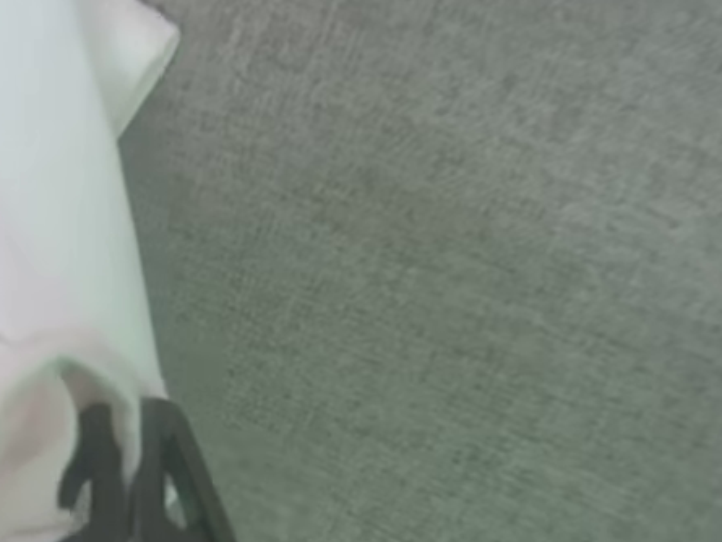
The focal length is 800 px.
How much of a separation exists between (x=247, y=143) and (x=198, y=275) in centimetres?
2.2

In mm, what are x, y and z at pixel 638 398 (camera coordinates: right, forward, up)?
(38, 133, -19)

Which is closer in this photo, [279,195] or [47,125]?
[47,125]

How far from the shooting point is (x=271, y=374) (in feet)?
0.426

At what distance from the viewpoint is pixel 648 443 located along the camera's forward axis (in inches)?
5.27

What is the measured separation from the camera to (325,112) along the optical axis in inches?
4.96

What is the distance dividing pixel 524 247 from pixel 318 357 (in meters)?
0.034

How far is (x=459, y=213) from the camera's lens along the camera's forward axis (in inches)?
5.07

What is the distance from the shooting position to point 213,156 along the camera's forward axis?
0.412 feet

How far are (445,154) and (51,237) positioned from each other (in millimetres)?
59

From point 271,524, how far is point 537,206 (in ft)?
0.209

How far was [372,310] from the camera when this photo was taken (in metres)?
0.130

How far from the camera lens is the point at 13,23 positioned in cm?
9.8

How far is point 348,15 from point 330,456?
6.8 cm

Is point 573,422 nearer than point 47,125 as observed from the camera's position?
No

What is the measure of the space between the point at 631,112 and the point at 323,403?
0.198 feet

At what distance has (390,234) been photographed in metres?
0.128

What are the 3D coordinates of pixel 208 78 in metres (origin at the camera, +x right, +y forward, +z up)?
(-0.023, 0.124, 0.030)

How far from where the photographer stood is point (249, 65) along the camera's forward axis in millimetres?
125

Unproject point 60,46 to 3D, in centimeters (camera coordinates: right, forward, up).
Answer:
(-3.9, 10.1, 3.0)
